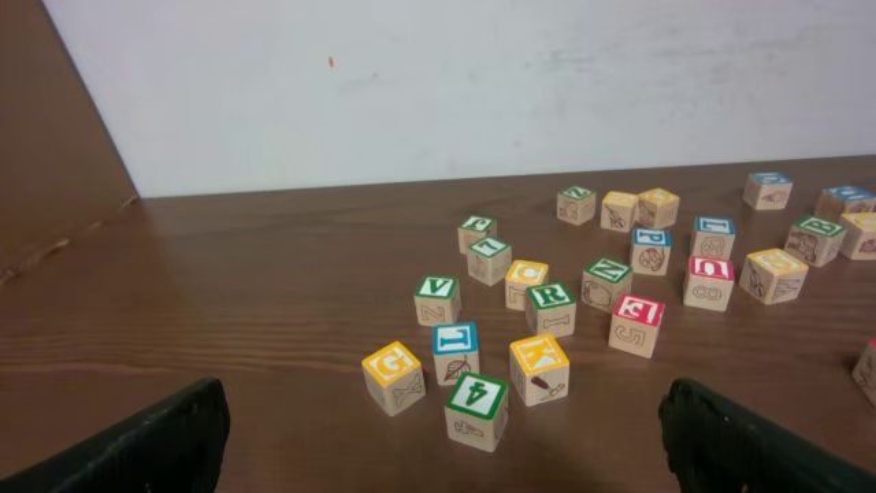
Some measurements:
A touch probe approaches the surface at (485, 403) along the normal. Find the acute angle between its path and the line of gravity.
1 deg
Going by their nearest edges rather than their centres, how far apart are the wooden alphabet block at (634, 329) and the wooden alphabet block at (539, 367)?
4.9 centimetres
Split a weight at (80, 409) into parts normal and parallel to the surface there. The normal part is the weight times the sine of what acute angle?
90 deg
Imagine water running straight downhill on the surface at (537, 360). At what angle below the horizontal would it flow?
2 deg
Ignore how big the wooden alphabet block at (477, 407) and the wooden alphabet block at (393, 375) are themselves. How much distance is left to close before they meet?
2.7 centimetres
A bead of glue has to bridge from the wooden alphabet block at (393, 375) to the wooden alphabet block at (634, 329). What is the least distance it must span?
13.6 centimetres
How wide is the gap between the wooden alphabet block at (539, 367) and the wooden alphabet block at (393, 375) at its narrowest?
5.7 centimetres
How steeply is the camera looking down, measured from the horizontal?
31 deg
